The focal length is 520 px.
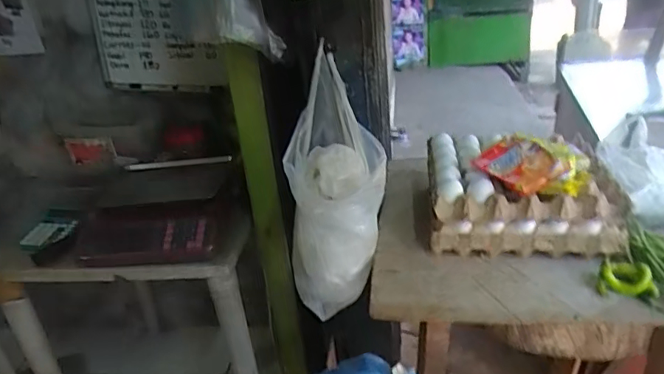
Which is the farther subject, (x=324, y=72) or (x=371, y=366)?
(x=324, y=72)

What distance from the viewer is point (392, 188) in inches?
42.73

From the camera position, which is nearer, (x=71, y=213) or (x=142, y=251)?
(x=142, y=251)

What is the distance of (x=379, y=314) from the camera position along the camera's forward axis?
2.505 feet

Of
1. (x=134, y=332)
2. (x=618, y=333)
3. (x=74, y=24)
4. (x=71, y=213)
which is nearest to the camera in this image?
(x=618, y=333)

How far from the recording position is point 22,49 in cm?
159.4

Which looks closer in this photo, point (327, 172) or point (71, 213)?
point (327, 172)

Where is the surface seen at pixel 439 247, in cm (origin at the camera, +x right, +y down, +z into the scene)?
(17.7, 10.0, 86.0)

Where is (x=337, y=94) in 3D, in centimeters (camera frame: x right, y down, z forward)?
(1.0, -16.6, 93.9)

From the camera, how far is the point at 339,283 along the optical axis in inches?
34.70

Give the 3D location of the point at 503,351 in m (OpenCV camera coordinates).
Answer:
(0.572, 0.547, 1.737)

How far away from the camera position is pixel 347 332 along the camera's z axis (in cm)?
124.0

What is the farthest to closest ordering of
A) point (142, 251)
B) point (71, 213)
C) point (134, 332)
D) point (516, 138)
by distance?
point (134, 332) > point (71, 213) > point (142, 251) > point (516, 138)

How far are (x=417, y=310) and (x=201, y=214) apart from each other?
0.551 metres

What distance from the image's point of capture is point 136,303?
1.759 m

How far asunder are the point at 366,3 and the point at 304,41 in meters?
0.180

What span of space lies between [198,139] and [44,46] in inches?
27.62

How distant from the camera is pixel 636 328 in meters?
0.780

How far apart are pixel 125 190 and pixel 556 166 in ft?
3.708

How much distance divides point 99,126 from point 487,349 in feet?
4.659

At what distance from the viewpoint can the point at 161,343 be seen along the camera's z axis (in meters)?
1.976

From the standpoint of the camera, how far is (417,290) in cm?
80.2

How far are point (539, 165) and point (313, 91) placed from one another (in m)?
0.412
